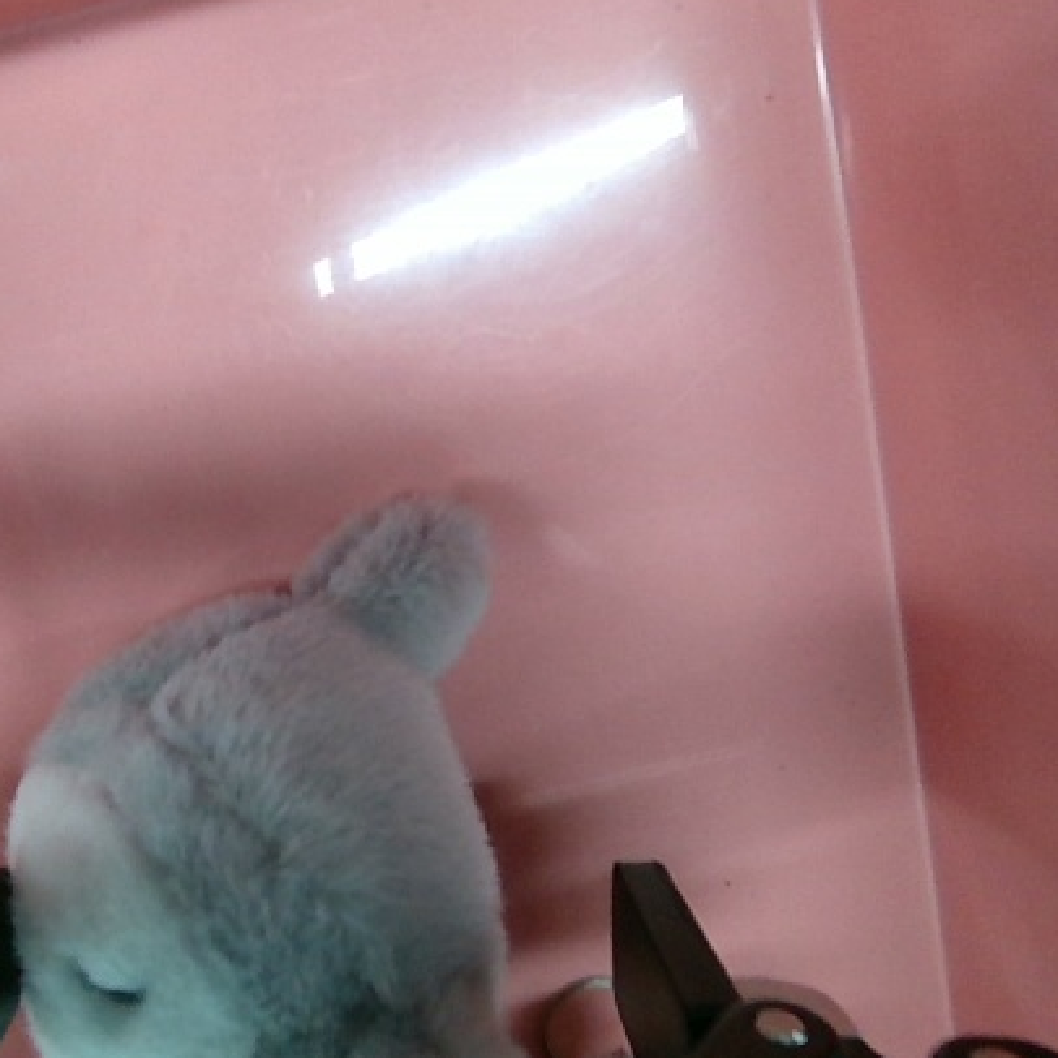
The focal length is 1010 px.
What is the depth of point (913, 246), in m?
0.159
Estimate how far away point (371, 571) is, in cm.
17.4
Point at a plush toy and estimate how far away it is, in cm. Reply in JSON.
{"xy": [259, 905], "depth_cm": 12.7}
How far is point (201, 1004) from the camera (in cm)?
12.6
